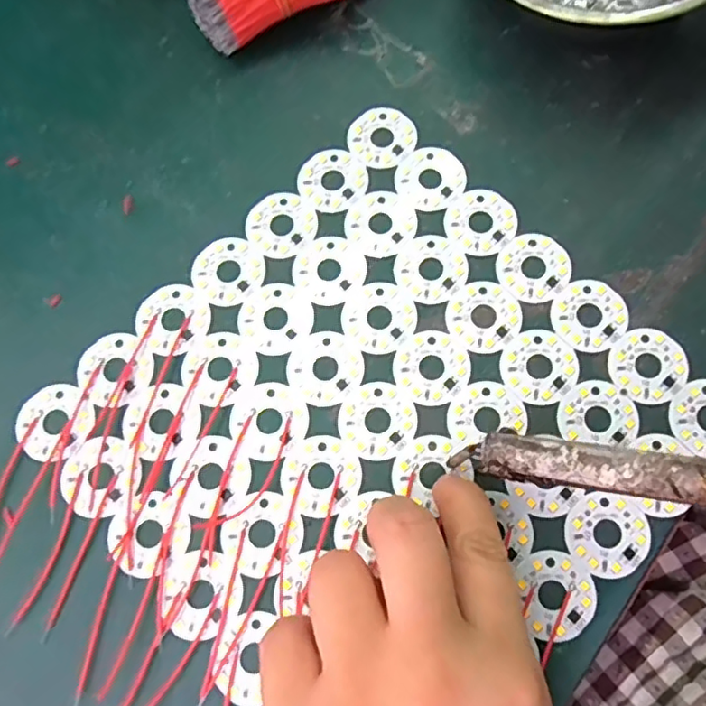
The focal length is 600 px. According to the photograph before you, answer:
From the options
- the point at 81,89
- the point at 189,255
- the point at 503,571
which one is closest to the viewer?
the point at 503,571

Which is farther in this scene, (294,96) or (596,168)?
(294,96)

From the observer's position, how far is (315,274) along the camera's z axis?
260mm

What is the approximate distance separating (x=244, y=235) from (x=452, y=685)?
0.196 m

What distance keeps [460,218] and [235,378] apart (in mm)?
118

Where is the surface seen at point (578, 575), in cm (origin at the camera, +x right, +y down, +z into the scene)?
(8.4, 8.3, 21.2)

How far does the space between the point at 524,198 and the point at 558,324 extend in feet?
0.196

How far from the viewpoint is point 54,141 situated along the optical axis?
0.294m

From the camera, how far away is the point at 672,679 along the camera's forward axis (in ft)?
0.890

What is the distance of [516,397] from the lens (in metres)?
0.233

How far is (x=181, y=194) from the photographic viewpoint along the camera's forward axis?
0.280 meters

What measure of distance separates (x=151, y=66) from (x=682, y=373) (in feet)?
0.925

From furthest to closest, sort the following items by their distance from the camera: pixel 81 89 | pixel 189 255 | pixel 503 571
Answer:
pixel 81 89
pixel 189 255
pixel 503 571

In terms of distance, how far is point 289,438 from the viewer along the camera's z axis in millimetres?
240

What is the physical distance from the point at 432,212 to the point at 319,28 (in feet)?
0.375

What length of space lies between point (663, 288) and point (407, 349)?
0.362ft

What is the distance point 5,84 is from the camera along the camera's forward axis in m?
0.305

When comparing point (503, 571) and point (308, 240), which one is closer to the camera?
point (503, 571)

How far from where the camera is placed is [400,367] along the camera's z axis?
0.243 m

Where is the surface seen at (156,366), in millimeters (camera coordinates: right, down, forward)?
(-80, 6, 256)

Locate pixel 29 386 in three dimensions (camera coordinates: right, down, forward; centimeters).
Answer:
(-13.2, 1.4, 26.1)

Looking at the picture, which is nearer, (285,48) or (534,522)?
(534,522)

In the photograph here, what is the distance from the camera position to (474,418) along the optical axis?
9.19 inches
